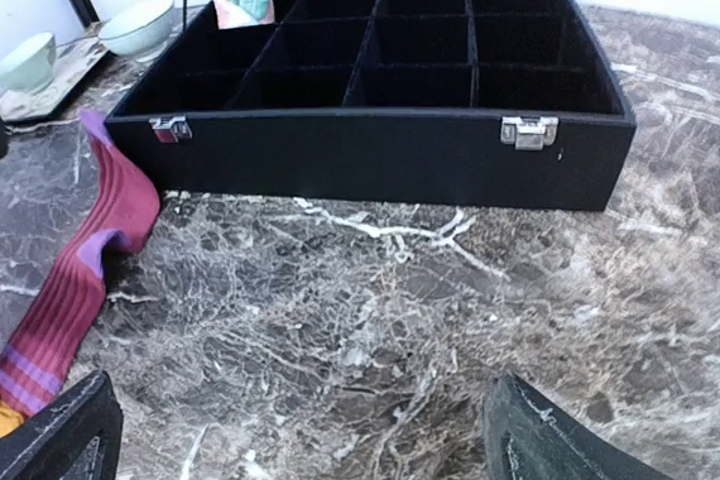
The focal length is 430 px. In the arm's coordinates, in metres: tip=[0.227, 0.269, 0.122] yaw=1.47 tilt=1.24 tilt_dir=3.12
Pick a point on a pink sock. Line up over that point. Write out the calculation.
Pink sock: at (28, 375)
Where the gripper would land: (362, 465)
Offset right in the image ≈ -0.222 m
Offset up in the image ≈ 0.044 m
Image right, in the arm's axes = (cos(yaw), sin(yaw)) = (cos(1.47), sin(1.47)) = (0.101, 0.995)
Image up, in the arm's axes = (-sin(yaw), cos(yaw)) = (-0.995, 0.101)
Move = offset right × image right + offset up × image up = -0.222 × (0.101, 0.995) + 0.044 × (-0.995, 0.101) = (-0.066, -0.216) m
New position = tip + move = (0.227, 0.269) + (-0.066, -0.216) = (0.161, 0.053) m
Length of the move = √((-0.066)² + (-0.216)²) = 0.226 m
Lined up before the move (within 0.02 m)? 0.226 ≥ 0.02, so no
